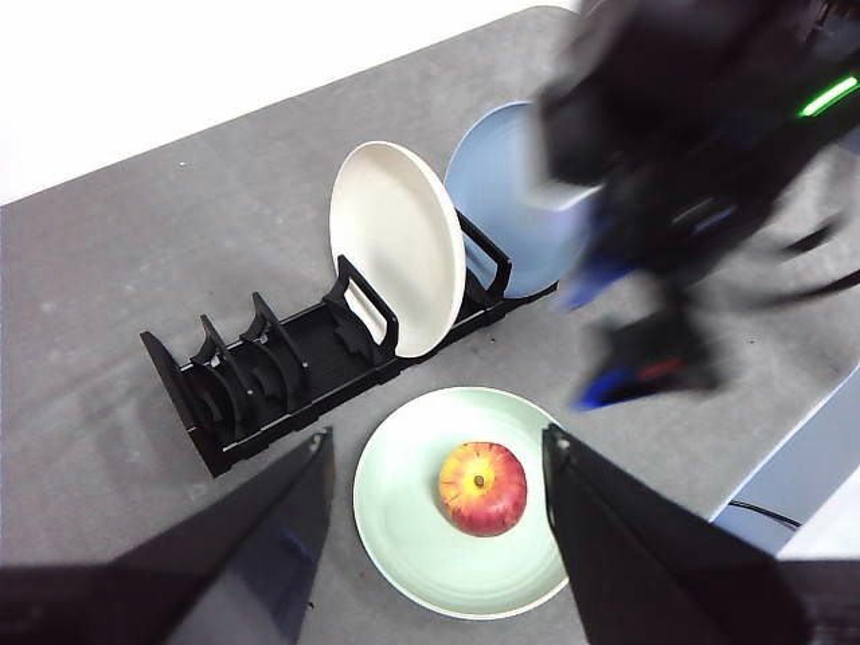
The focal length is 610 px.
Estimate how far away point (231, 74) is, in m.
0.843
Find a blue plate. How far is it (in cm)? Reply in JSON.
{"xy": [539, 227], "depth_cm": 62.7}
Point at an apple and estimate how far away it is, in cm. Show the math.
Position in the image: (481, 477)
Edge pixels: (482, 442), (482, 535)
Apparent size = 535 − 442 = 93 px
Actual size ≈ 7.0 cm
Distance from the camera = focal length × actual size / apparent size = 610 × 7.0 / 93 = 45.9 cm
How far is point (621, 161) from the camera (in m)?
0.281
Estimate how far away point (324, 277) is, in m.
0.691
